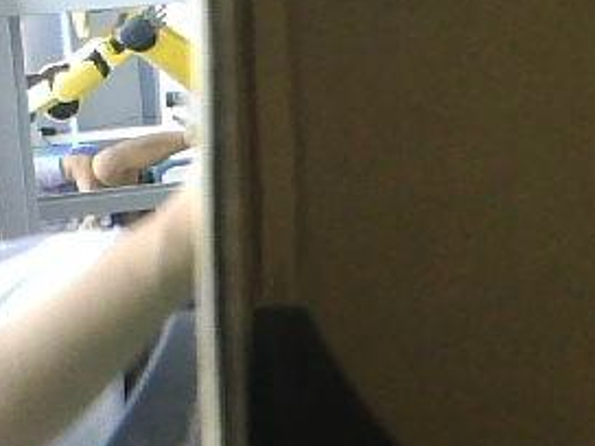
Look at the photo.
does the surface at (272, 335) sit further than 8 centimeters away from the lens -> yep
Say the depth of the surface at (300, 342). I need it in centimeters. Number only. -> 10.8
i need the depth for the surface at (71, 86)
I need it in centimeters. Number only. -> 274.9
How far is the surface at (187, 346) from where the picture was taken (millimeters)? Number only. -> 107
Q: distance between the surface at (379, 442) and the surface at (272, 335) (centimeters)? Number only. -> 2.2
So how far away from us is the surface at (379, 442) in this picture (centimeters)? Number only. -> 9.1
